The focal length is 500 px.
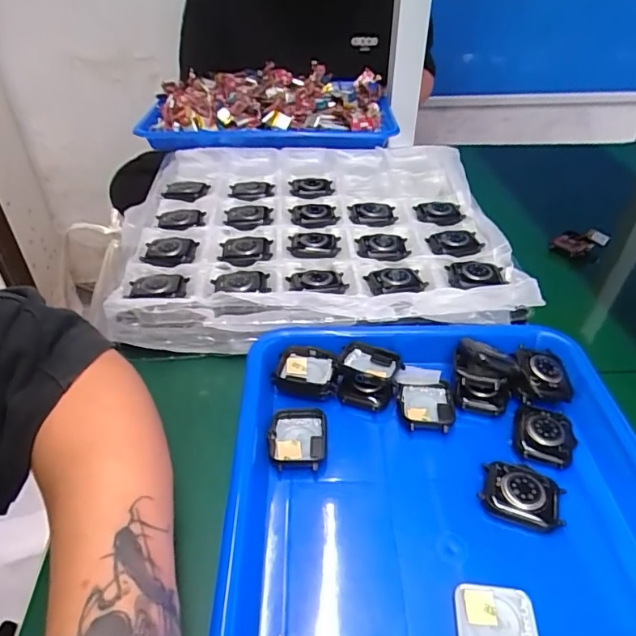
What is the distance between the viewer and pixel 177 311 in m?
0.389

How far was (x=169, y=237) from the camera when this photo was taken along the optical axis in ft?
1.549

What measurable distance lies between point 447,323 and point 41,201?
52.75 inches

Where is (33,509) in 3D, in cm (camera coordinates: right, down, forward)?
(-54.2, 36.4, 96.1)

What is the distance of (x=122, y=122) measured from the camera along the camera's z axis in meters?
1.142

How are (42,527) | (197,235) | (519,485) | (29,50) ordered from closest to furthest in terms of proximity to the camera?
(519,485)
(197,235)
(42,527)
(29,50)

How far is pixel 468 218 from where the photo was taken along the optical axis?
1.624 feet

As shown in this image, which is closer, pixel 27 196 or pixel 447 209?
pixel 447 209

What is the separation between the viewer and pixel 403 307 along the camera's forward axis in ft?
1.287

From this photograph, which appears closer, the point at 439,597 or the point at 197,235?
the point at 439,597

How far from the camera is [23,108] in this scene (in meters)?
1.278

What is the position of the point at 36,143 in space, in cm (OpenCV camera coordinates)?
(-73.1, -45.2, 130.7)

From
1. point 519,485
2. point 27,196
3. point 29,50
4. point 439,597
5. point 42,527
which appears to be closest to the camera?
point 439,597

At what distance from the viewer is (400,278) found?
415 mm

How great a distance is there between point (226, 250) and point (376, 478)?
0.811 ft

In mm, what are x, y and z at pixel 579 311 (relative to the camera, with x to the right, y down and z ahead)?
(476, -13, 917)

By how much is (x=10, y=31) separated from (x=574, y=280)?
53.57 inches

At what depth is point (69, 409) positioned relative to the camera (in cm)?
26.1

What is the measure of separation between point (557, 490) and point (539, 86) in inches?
54.05

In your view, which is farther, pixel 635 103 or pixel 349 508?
pixel 635 103

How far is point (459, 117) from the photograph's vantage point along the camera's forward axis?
1350mm

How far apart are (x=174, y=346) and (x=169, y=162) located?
12.26 inches

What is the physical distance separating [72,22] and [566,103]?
3.814ft
